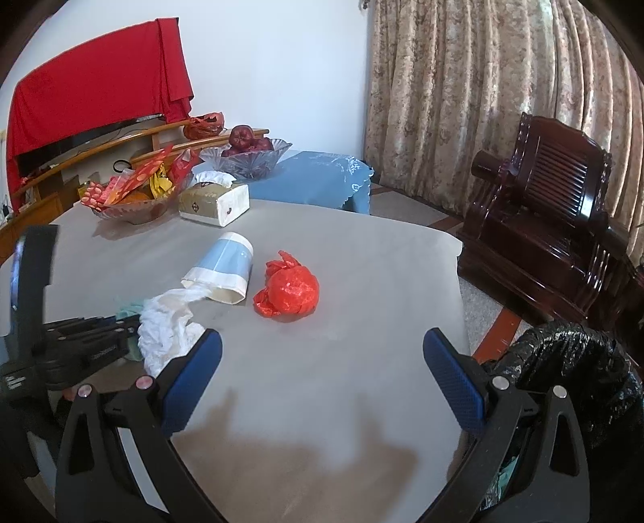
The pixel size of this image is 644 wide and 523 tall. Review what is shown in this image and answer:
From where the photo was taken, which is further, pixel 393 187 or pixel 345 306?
pixel 393 187

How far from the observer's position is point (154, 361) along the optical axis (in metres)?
0.131

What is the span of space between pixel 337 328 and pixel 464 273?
3.735 feet

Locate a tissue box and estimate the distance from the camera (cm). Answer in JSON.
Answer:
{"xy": [215, 203], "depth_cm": 37.4}

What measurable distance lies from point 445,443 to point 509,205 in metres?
1.467

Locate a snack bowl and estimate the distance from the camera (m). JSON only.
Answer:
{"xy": [133, 193], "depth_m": 0.361}

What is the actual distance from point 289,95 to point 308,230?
6.083 ft

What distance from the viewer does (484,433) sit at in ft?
0.140

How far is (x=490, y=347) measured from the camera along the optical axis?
2.495 ft

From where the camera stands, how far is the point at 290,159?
0.830 metres

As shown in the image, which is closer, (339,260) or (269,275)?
(269,275)

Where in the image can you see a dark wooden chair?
[556,201]

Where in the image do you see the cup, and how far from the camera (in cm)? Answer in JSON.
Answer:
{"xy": [221, 270], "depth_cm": 24.9}

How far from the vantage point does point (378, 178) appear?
2312 mm

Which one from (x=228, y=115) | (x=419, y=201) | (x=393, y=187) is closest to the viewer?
(x=228, y=115)

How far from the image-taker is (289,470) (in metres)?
0.124

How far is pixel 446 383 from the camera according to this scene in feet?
0.261

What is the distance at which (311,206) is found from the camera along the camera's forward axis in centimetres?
47.0

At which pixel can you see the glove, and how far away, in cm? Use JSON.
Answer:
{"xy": [131, 308], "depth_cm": 20.4}

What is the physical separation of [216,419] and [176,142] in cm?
151.8

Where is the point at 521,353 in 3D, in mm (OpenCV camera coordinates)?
(182, 82, 161)

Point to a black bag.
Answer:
(572, 382)

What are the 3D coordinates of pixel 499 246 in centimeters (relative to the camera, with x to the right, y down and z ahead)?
(77.9, -8.0, 88.9)
